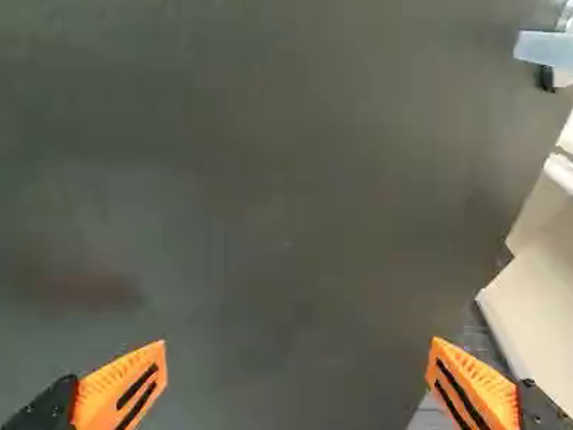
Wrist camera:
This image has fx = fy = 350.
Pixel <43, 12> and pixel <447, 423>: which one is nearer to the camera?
pixel <43, 12>

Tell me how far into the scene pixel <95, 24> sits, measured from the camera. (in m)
0.155

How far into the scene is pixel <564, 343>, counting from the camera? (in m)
1.015

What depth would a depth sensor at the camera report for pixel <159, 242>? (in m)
0.209

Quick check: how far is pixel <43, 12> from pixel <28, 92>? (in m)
0.030

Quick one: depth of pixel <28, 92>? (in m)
0.150

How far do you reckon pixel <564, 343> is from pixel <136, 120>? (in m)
1.323

